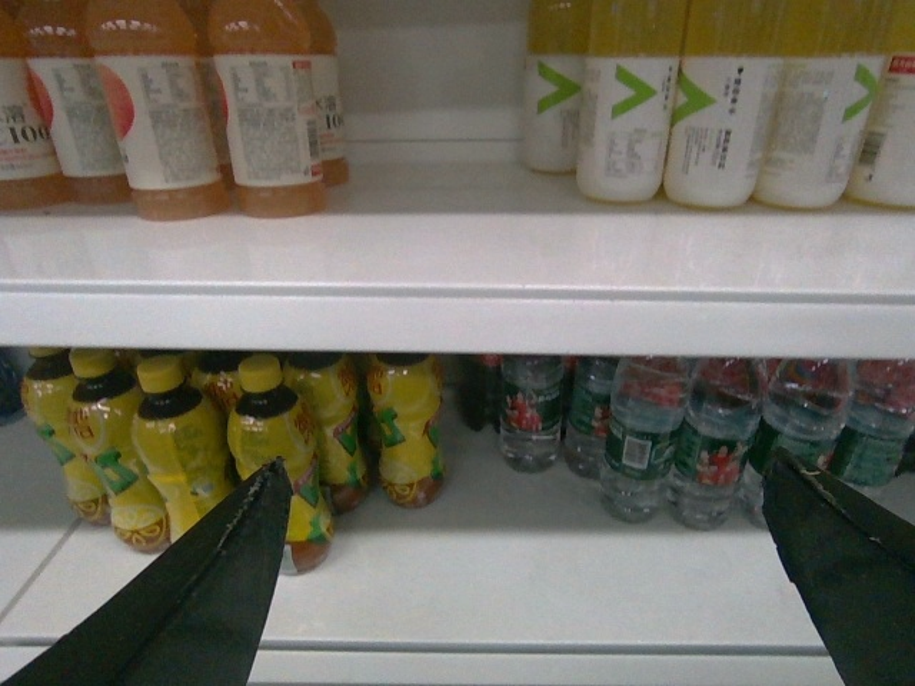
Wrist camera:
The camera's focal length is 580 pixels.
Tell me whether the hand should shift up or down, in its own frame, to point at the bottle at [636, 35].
Up.
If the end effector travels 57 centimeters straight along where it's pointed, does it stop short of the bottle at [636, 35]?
No.
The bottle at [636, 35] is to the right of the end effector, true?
Yes.
